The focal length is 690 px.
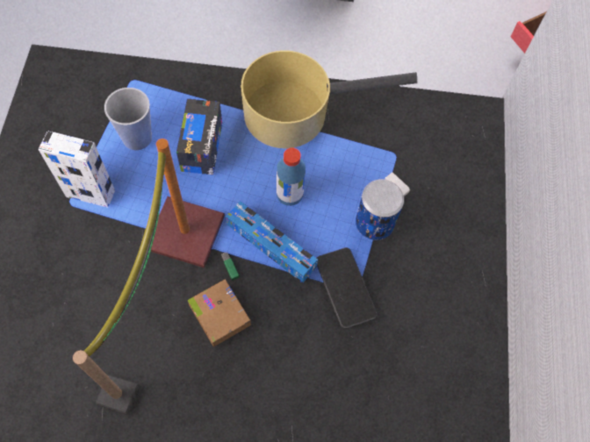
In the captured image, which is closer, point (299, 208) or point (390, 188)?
point (390, 188)

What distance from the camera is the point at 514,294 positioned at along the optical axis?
1.221 m

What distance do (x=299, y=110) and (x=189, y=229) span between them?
1.136ft

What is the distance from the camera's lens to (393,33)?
257.8cm

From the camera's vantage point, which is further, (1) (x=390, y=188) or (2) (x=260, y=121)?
(2) (x=260, y=121)

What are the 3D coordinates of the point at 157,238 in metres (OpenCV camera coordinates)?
(-0.252, 0.031, 1.268)

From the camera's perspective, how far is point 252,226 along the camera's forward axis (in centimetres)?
125.8

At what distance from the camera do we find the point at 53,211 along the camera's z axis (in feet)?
4.275

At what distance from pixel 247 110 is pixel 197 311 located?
398 millimetres

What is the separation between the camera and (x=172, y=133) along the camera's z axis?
138.1 cm

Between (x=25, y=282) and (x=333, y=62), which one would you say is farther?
(x=333, y=62)

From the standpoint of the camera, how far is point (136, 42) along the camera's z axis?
8.268 feet

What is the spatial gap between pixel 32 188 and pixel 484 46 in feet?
6.000

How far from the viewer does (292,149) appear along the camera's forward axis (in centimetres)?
120.5

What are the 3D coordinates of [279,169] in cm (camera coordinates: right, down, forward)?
(-2.7, -9.1, 123.0)

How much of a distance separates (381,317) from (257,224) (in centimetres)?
27.8

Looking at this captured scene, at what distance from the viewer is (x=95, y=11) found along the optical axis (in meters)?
2.574
